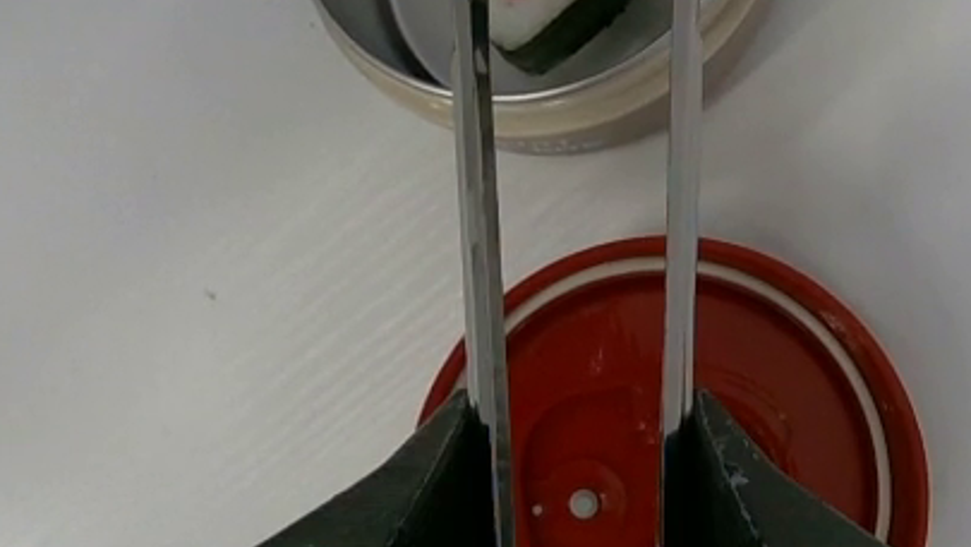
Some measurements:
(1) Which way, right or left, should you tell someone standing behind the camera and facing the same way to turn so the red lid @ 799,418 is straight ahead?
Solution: right
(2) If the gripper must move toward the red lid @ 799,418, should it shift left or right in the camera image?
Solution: right
